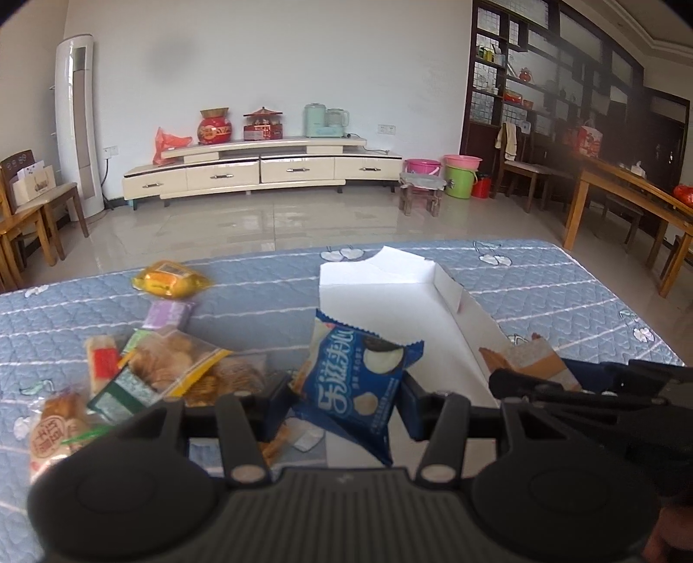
- the surface at (484, 332)/the surface at (309, 397) closer to camera: the surface at (309, 397)
- the surface at (461, 362)/the surface at (351, 190) closer to camera: the surface at (461, 362)
- the surface at (146, 148)/the surface at (256, 286) closer to camera: the surface at (256, 286)
- the surface at (461, 362) → the surface at (351, 190) length: 2379 mm
- the surface at (228, 139) distance from lens: 2099 mm
